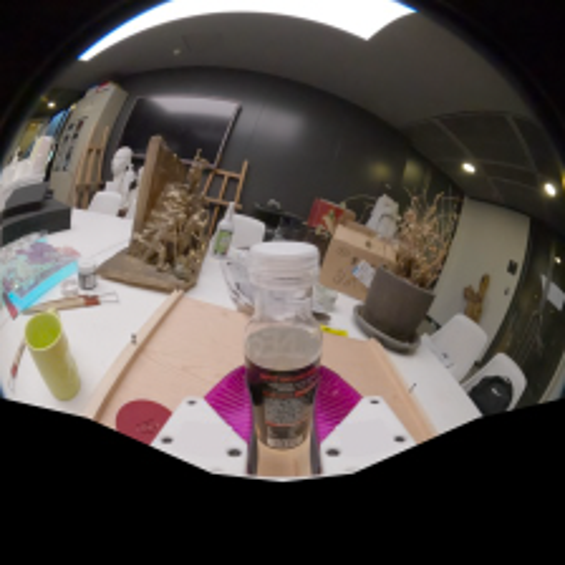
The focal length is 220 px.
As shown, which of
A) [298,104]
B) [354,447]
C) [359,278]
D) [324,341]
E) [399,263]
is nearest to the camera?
[354,447]

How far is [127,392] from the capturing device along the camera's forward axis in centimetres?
21.4

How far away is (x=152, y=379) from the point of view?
0.259 m

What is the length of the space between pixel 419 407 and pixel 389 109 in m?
2.990

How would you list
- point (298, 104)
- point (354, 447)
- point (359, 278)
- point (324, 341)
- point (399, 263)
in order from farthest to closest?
point (298, 104) → point (359, 278) → point (399, 263) → point (324, 341) → point (354, 447)

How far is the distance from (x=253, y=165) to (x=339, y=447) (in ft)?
8.435

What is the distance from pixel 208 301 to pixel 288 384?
47.5 centimetres

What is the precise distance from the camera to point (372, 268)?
0.891m

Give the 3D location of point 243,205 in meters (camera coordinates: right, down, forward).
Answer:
(-0.456, -0.853, 2.357)

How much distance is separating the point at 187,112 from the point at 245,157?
38.25 inches

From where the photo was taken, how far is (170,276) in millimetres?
509

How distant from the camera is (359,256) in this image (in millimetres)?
894

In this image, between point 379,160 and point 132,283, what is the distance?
9.746 ft

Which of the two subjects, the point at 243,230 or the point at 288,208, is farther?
the point at 288,208

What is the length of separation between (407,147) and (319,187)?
1586mm

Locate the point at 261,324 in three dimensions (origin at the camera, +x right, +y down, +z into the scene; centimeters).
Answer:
(-1.1, 2.1, 10.6)

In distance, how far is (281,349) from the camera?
102mm

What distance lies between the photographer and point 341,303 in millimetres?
843

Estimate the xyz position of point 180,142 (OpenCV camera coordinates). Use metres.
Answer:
(-1.169, -1.567, 1.909)

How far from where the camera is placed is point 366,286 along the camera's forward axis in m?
0.919

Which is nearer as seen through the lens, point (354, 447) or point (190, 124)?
point (354, 447)

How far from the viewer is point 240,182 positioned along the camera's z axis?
2.201 metres

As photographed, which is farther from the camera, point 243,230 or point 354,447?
point 243,230
